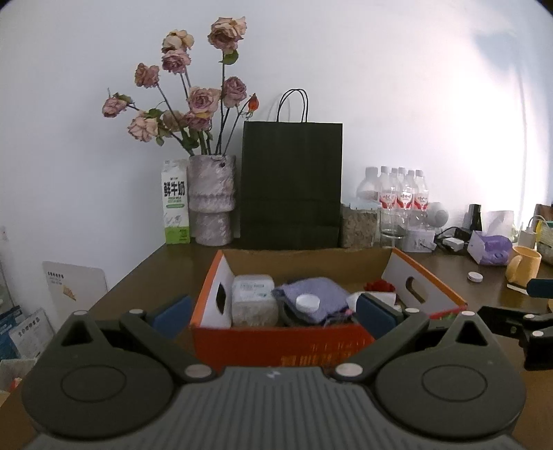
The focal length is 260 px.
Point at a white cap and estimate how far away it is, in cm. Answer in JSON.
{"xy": [308, 304], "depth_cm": 31.4}
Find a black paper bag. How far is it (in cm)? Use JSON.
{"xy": [292, 183], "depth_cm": 63.6}
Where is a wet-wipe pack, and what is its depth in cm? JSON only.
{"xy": [254, 299], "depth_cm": 34.3}
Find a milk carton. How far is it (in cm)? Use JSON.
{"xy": [175, 203], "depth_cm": 67.1}
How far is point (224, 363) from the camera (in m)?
0.24
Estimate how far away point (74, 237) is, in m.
0.81
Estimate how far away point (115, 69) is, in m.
0.64
